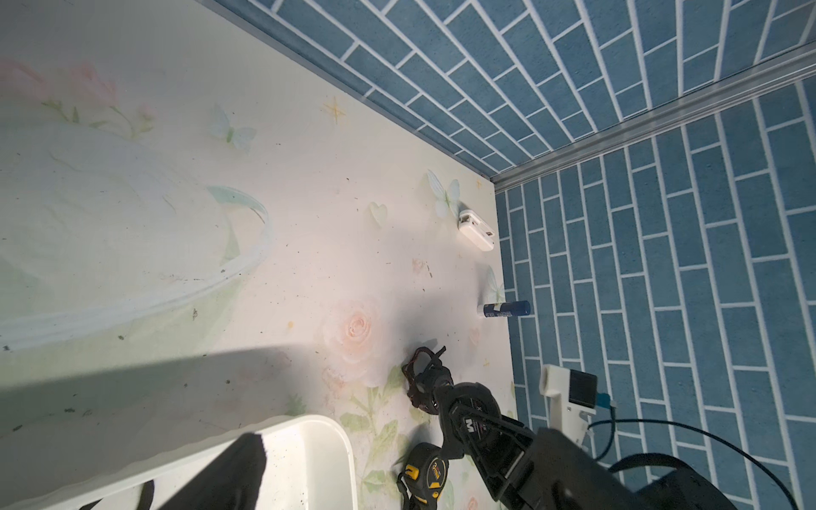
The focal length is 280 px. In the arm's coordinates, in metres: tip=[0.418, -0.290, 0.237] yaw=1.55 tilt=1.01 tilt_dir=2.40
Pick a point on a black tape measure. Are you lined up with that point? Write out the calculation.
Black tape measure: at (423, 477)
Where the gripper would land if lowered vertically: (210, 379)
Error right in the image: about 0.238 m
Error up in the image: about -0.126 m
Image right, in the arm's axes = (cos(yaw), sin(yaw)) = (cos(1.55), sin(1.55)) = (0.021, 1.000)
Image up, in the arm's axes = (-sin(yaw), cos(yaw)) = (-1.000, 0.021)
Move = error right * image right + error up * image up = 0.238 * (0.021, 1.000) + (-0.126) * (-1.000, 0.021) = (0.131, 0.235) m
New position = tip + move = (0.418, -0.290) + (0.131, 0.235) = (0.549, -0.055) m
Length of the move = sqrt(0.131^2 + 0.235^2) = 0.269 m
Lined up (within 0.02 m)? 0.269 >= 0.02, so no
